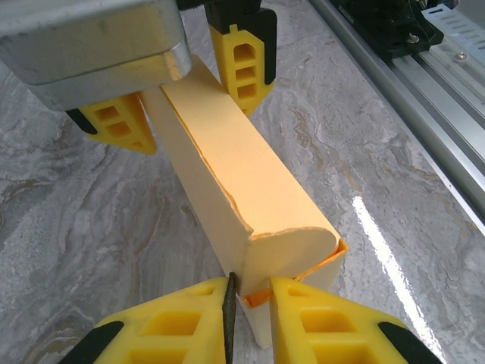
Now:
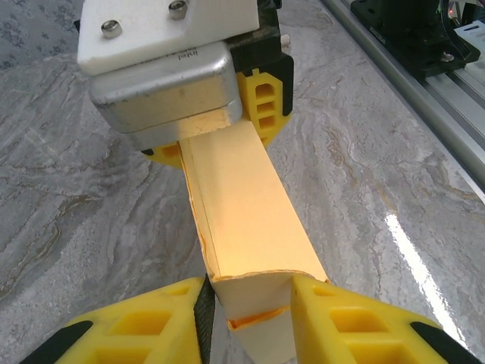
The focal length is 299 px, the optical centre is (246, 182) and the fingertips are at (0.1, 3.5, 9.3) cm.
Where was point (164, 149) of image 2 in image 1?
[102, 117]
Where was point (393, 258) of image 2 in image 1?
[358, 240]
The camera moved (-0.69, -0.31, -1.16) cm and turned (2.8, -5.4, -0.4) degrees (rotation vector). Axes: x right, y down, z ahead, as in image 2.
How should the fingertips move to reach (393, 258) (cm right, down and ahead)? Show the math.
Match in image 1: (358, 240)
Lens distortion: small
Corrected for the turn = (358, 240) rotated by (-2.8, 5.4, 0.4) degrees = (392, 259)
Shift in x = 392 - 393 = -1 px, too small to triangulate
Estimated depth ≈ 20.9 cm
Right of the camera ≈ 10.4 cm
Down from the camera ≈ 5.4 cm
From the fingertips = (right, down, depth) - fingertips = (10.4, 5.4, 20.9) - (0.1, 3.5, 9.3) = (10.3, 1.9, 11.6) cm
Between the fingers? no
